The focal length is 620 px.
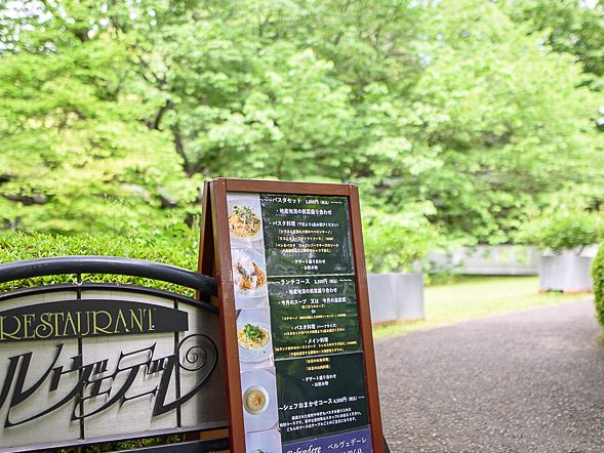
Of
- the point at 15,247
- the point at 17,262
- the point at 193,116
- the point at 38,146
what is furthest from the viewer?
the point at 193,116

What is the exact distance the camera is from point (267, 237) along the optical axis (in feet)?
8.50

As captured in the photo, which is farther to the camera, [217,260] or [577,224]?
[577,224]

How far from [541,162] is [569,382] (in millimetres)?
12465

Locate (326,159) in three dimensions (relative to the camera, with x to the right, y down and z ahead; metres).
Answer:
(0.60, -1.64, 15.26)

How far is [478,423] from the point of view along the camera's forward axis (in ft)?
14.6

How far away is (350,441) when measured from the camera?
265 centimetres

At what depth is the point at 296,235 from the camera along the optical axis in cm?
267

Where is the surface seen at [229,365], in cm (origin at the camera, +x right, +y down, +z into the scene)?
(-28, 54, 239)

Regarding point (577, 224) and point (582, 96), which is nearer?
point (577, 224)

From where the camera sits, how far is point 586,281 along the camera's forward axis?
12.2 m

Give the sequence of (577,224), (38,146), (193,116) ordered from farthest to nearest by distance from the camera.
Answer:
1. (193,116)
2. (577,224)
3. (38,146)

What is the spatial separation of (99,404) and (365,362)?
1138mm

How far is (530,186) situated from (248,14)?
9.06m

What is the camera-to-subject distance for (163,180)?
11.6 meters

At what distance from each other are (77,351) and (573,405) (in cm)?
397

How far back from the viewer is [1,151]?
33.9 feet

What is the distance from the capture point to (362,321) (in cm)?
279

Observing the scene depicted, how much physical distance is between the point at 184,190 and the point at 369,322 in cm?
940

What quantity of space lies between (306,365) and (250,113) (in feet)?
37.4

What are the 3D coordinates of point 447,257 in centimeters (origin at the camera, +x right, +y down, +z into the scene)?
(433, 94, 1848)

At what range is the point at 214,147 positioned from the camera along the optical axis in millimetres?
14740
